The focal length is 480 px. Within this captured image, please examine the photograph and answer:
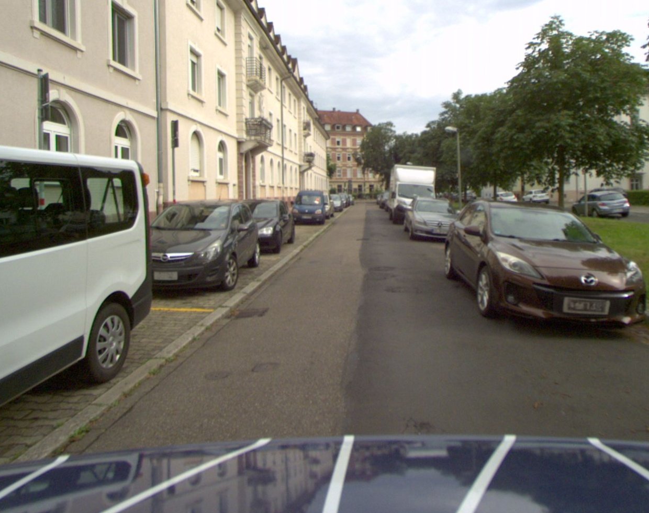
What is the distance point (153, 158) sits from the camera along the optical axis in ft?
47.0

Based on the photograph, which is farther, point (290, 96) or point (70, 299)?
point (290, 96)

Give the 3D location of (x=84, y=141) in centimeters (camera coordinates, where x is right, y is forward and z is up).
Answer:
(-541, 1090, 266)

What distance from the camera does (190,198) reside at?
54.7ft

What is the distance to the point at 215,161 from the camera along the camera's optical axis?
19.1 m

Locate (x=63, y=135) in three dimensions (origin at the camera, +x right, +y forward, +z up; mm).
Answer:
(-5634, 10417, 2662)

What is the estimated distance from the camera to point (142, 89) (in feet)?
44.2

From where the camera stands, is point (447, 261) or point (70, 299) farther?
point (447, 261)

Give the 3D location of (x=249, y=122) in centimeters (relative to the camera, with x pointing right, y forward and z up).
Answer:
(-354, 2243, 647)

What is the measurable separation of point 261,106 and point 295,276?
15633 mm

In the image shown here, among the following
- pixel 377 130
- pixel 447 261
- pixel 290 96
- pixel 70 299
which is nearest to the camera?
pixel 70 299

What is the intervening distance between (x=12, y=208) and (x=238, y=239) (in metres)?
5.49

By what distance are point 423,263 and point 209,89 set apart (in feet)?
42.4

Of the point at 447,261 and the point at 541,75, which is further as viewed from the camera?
the point at 541,75

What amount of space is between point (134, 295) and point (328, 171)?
242 ft

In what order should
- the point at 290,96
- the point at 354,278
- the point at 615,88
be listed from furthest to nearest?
the point at 290,96 > the point at 615,88 > the point at 354,278

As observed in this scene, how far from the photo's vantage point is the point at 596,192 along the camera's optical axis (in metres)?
24.7

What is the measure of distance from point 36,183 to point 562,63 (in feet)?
56.4

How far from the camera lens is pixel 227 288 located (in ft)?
26.9

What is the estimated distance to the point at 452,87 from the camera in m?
36.2

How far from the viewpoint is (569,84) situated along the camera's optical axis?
50.3 ft

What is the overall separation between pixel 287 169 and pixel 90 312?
32.9m

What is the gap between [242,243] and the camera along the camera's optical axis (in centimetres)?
913
